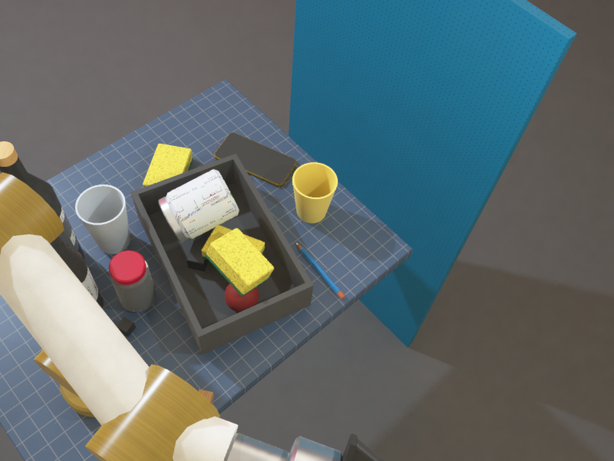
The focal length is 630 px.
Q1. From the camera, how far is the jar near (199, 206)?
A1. Roughly 103.5 cm from the viewpoint.

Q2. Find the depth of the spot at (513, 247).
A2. It's 213.3 cm away.

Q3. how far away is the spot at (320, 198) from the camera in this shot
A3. About 108.9 cm from the camera.

